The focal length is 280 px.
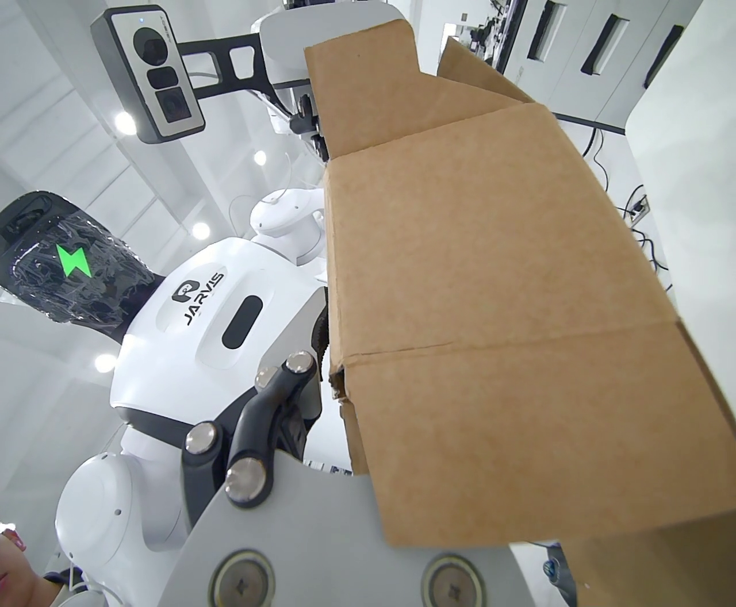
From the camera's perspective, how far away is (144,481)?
29.9cm

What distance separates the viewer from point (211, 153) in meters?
4.16

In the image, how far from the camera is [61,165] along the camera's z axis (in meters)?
2.57

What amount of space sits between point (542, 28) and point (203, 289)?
2.771 ft

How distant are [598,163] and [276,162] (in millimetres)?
5221

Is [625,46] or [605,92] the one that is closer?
[625,46]

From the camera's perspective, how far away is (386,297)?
0.07 m

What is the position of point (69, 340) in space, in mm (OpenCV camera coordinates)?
(-3298, 531, 3088)

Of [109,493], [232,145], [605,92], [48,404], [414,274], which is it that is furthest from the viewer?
[232,145]

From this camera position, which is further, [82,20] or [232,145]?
[232,145]

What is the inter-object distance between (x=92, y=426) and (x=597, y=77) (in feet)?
18.19

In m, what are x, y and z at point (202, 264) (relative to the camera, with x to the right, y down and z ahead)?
(-0.191, -0.037, 0.349)

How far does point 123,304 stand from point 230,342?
8.85 inches

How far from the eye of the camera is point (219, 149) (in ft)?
13.98

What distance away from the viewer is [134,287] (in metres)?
0.41

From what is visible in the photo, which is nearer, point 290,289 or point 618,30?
point 290,289

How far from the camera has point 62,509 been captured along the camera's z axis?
0.880 ft

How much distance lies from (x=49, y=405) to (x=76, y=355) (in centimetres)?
63.4

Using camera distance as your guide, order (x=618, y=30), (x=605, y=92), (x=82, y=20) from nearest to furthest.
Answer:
1. (x=618, y=30)
2. (x=605, y=92)
3. (x=82, y=20)

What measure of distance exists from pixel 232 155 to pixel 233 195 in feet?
2.12

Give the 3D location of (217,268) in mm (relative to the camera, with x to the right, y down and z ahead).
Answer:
(-166, -32, 337)

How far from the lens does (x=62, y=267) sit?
1.152ft

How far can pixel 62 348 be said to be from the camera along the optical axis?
303.6 cm
